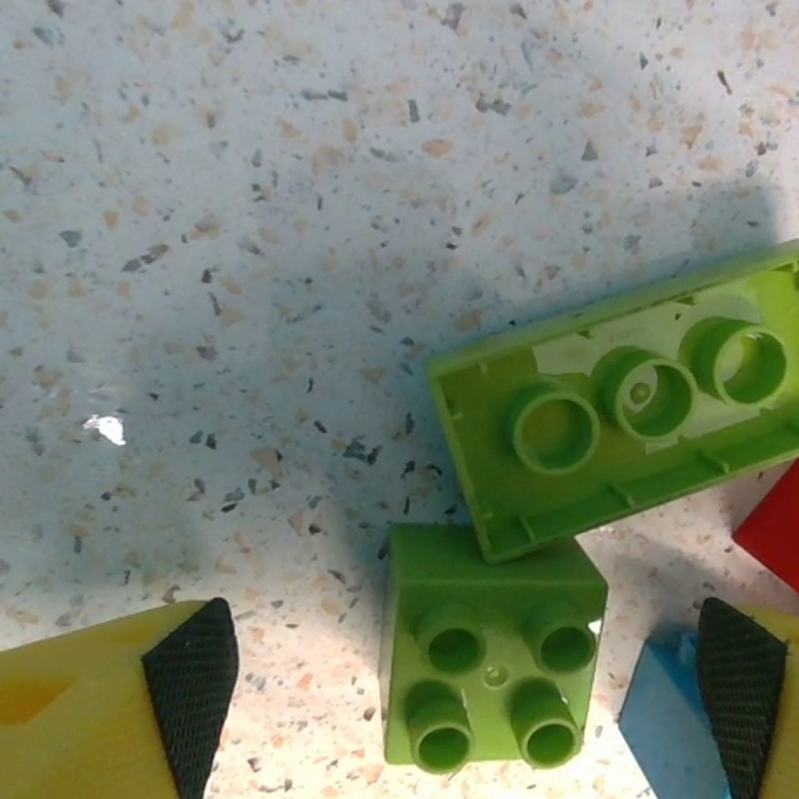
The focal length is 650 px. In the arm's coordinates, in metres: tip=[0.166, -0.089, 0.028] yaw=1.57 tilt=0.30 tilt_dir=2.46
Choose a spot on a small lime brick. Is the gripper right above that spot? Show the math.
Small lime brick: pixel (491, 641)
Going straight down, the gripper lands at: (465, 633)
Gap right in the image: about 0.005 m
Gap up in the image: about -0.004 m
Image right, in the arm's axes = (cos(yaw), sin(yaw)) = (cos(1.57), sin(1.57)) = (0.001, 1.000)
Image up, in the arm's axes = (-sin(yaw), cos(yaw)) = (-1.000, 0.001)
Move = gap right * image right + gap up * image up = 0.005 * (0.001, 1.000) + (-0.004) * (-1.000, 0.001) = (0.004, 0.005) m
Target = tip + move = (0.166, -0.089) + (0.004, 0.005) = (0.170, -0.084) m
Distance to move = sqrt(0.004^2 + 0.005^2) = 0.006 m
Lined up (within 0.02 m)? 0.006 < 0.02, so yes
